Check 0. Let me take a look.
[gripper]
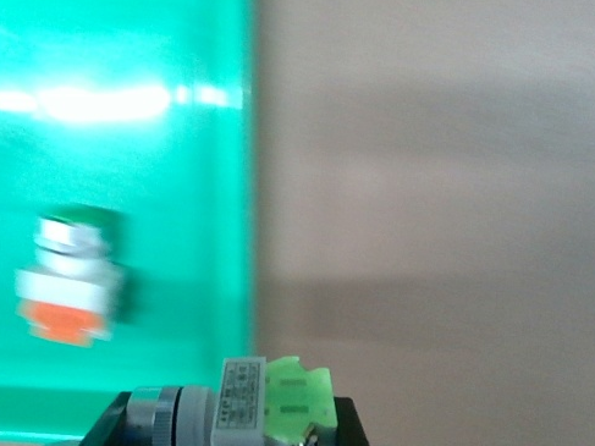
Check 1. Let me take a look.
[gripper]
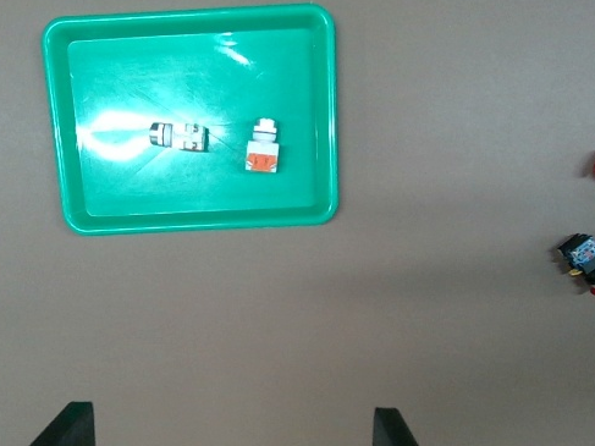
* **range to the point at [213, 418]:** 63.1 cm.
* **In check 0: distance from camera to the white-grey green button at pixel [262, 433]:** 11.9 cm.
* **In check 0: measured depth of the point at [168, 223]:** 23.4 cm.
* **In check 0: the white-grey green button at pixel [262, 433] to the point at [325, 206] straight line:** 13.3 cm.
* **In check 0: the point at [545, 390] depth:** 25.7 cm.
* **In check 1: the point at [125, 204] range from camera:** 58.8 cm.
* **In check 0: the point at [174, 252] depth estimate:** 23.8 cm.
